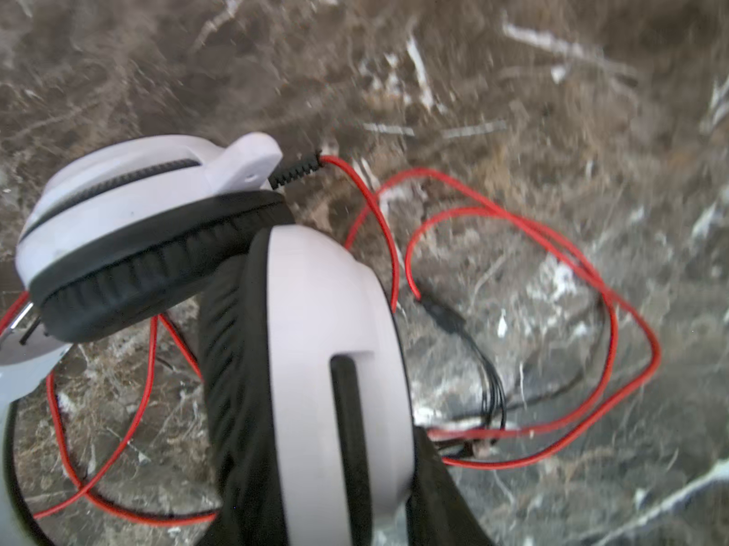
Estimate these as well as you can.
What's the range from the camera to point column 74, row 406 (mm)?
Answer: I'd say 186 millimeters.
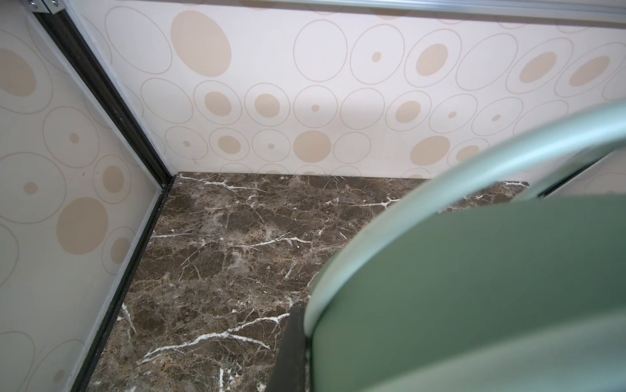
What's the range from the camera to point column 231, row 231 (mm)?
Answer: I'd say 552 millimeters.
